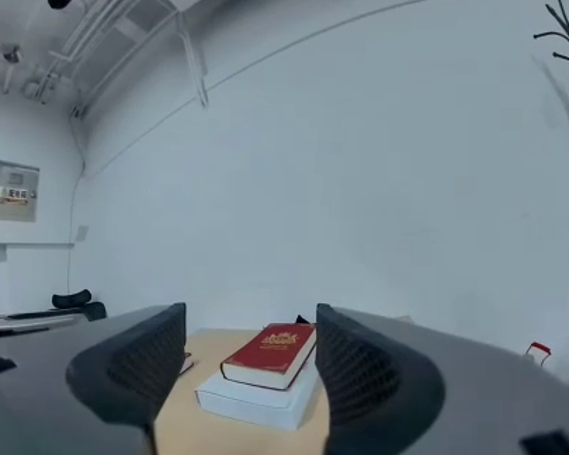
[request] what's the real distance the point at x=433, y=218 to the point at x=242, y=20
A rough figure will do.
[reply] 61 in
[request] What is the true 3D distance from the point at x=246, y=200 to the point at x=429, y=128? A rough figure will do.
[reply] 32 in
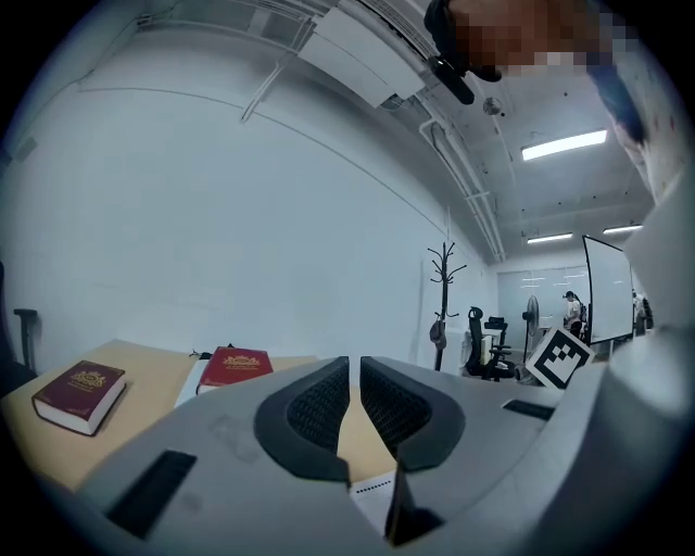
[request] what's the real distance the point at x=350, y=417 to the point at x=438, y=163
A rough figure will do.
[reply] 125 in
[request] What is the true 3D distance from the point at x=278, y=295 to the point at x=356, y=217? A rough figure will do.
[reply] 28 in
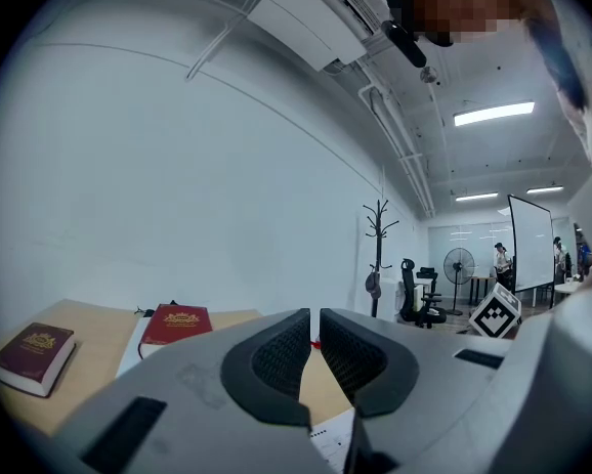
[request] what's the real distance the point at x=363, y=186 to the point at x=397, y=189
A rough figure will do.
[reply] 65 in
[request] What is the true 3D distance from the point at x=402, y=232 to the point at x=331, y=277? A rough figure will do.
[reply] 93 in
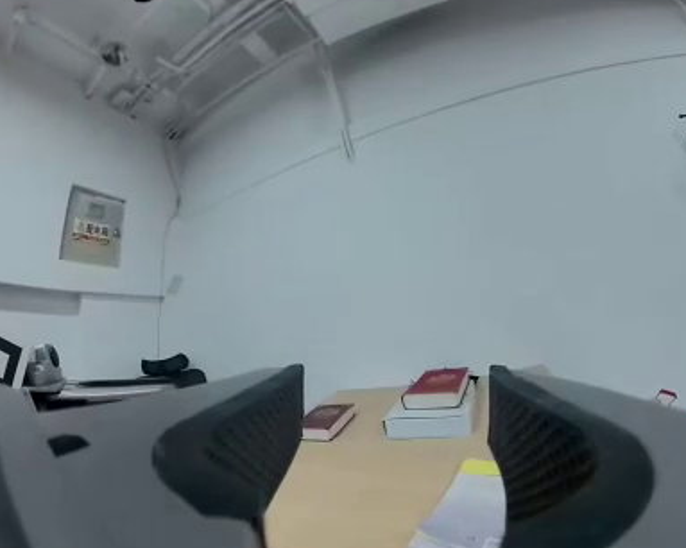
[request] what's the real distance the point at x=142, y=265 to the point at x=330, y=239
A rough figure will do.
[reply] 62 in
[request] What is the true 3D distance from the point at x=292, y=208 to the point at x=547, y=239? A rough figure will do.
[reply] 54 in
